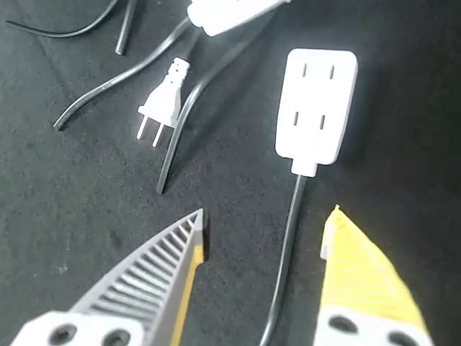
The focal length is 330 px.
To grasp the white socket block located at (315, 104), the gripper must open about 3.1 cm.
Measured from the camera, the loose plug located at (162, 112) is 18.9 cm away.
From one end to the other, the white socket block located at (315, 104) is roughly 5.8 cm.
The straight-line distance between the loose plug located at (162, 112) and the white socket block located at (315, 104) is 8.6 cm.
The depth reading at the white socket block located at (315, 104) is 15.0 cm.
